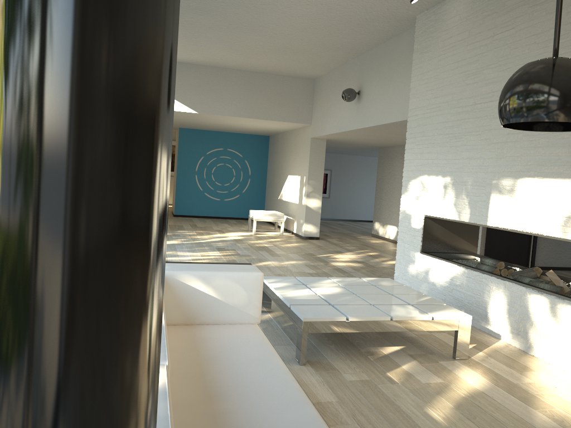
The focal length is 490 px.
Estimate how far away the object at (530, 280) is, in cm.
399.4
